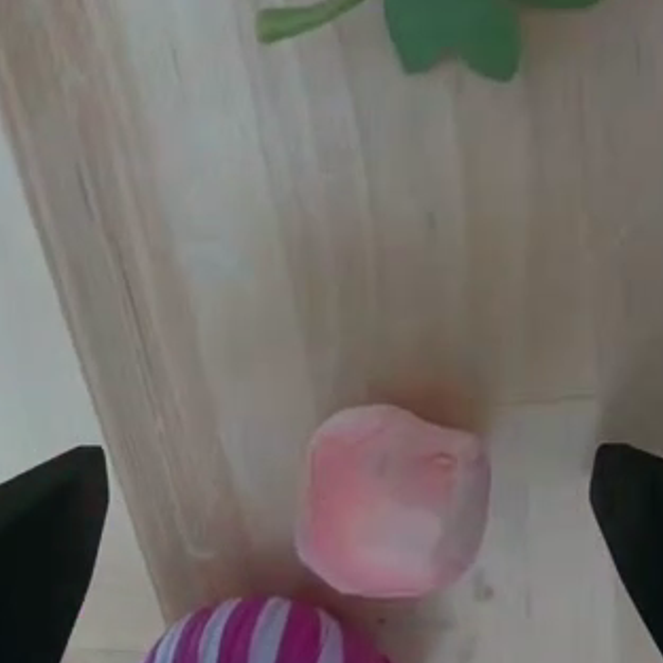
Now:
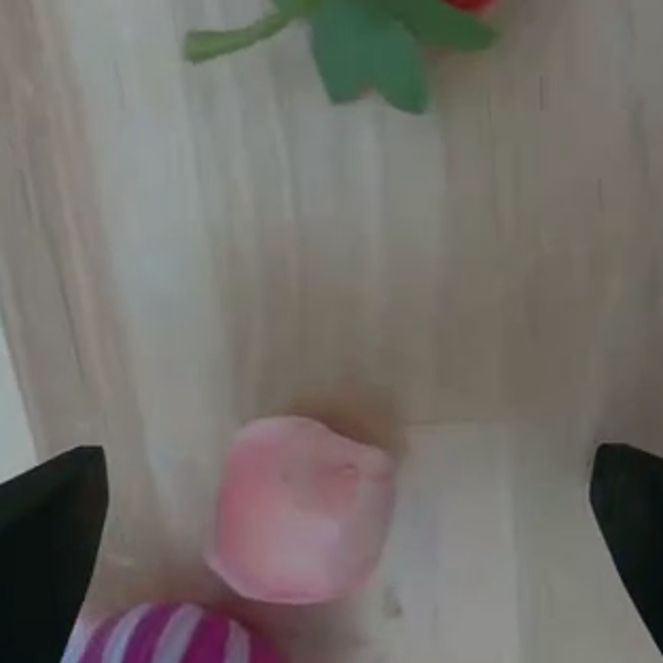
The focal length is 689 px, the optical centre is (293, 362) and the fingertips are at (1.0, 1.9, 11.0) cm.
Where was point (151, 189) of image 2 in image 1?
[215, 175]
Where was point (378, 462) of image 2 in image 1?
[470, 448]
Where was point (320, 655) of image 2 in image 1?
[408, 641]
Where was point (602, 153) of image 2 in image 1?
out of view
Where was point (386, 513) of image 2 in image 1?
[482, 500]
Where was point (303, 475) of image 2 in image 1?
[395, 467]
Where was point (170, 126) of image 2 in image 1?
[234, 108]
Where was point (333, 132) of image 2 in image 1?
[409, 103]
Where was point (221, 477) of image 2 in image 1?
[306, 470]
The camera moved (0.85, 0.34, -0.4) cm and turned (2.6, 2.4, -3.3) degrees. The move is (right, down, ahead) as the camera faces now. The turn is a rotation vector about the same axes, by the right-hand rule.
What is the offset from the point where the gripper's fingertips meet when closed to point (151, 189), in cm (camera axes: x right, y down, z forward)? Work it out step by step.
Match in image 1: (215, 175)
Lens distortion: small
With the camera's turn undone = (215, 175) rotated by (-2.6, -2.4, 3.3) degrees = (197, 202)
Shift in x = 197 - 151 = 46 px
Pixels from centre = 197 - 293 = -96 px
Depth = (focal length * move right - pixels from centre * move ahead) / shift = (689 * 0.85 - (-96) * (-0.4)) / 46 = (585.65 - 38.4) / 46 = 547.25 / 46 = 11.9 cm
Right of the camera = (x - centre x) * depth / focal length = (151 - 293) * 11.9 / 689 = -2.5 cm
Down from the camera = (y - centre y) * depth / focal length = (189 - 362) * 11.9 / 689 = -3.0 cm
From the fingertips = (right, down, depth) - fingertips = (-2.5, -3.0, 11.9) - (1.0, 1.9, 11.0) = (-3.5, -4.9, 0.9) cm
If I closed now, would that point be between the fingertips? no
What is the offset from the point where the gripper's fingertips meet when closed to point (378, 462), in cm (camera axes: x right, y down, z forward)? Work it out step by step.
Match in image 1: (470, 448)
Lens distortion: small
With the camera's turn undone = (470, 448) rotated by (-2.6, -2.4, 3.3) degrees = (435, 488)
Shift in x = 435 - 378 = 57 px
Pixels from centre = 435 - 293 = 142 px
Depth = (focal length * move right - pixels from centre * move ahead) / shift = (689 * 0.85 - 142 * (-0.4)) / 57 = (585.65 - (-56.8)) / 57 = 642.45 / 57 = 11.3 cm
Right of the camera = (x - centre x) * depth / focal length = (378 - 293) * 11.3 / 689 = 1.4 cm
Down from the camera = (y - centre y) * depth / focal length = (462 - 362) * 11.3 / 689 = 1.6 cm
From the fingertips = (right, down, depth) - fingertips = (1.4, 1.6, 11.3) - (1.0, 1.9, 11.0) = (0.4, -0.3, 0.3) cm
If I closed now, would that point be between the fingertips? yes
